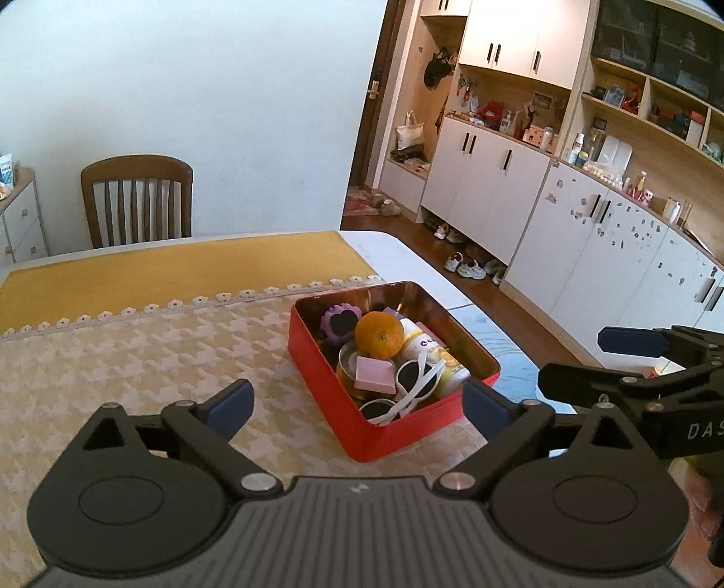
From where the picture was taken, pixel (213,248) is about 54.1 cm away.
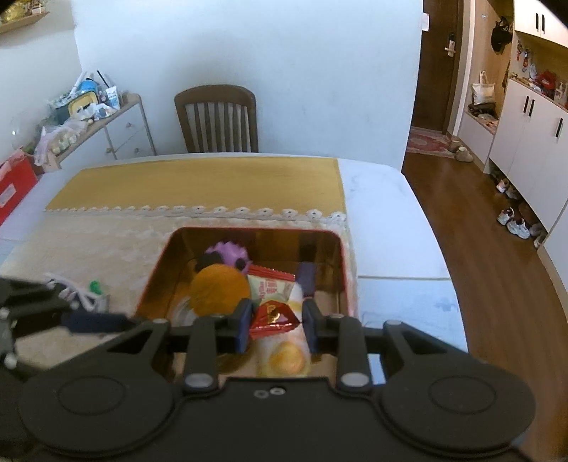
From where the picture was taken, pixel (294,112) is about 106.5 cm away.
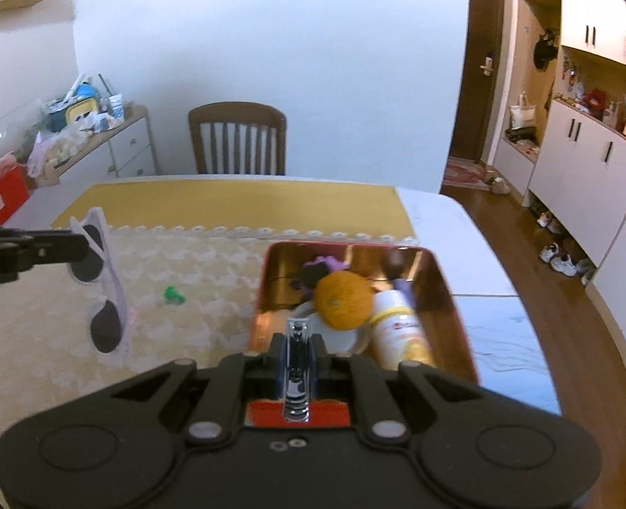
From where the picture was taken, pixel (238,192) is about 53.4 cm away.
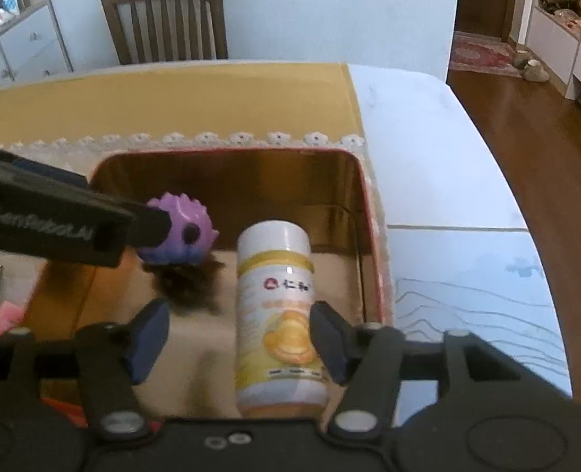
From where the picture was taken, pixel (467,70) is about 208.5 cm away.
